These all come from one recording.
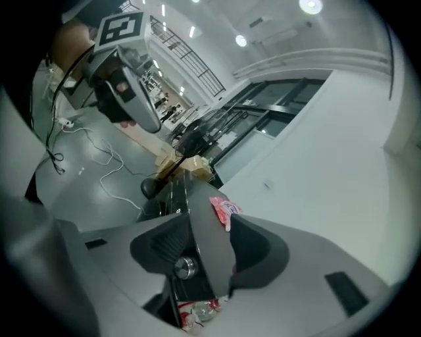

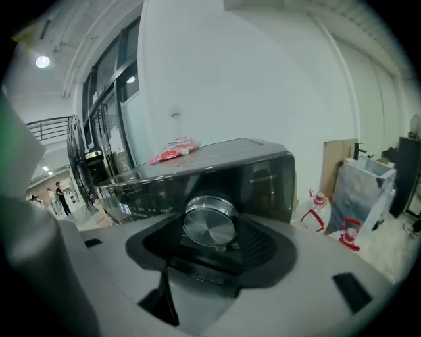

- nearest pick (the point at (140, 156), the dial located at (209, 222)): the dial located at (209, 222)
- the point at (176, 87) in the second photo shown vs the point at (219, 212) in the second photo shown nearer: the point at (219, 212) in the second photo shown
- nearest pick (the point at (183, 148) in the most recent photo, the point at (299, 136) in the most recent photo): the point at (183, 148) in the most recent photo
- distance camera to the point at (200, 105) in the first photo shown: 541.5 cm
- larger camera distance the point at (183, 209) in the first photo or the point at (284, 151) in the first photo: the point at (284, 151) in the first photo
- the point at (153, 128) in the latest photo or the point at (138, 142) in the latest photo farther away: the point at (138, 142) in the latest photo
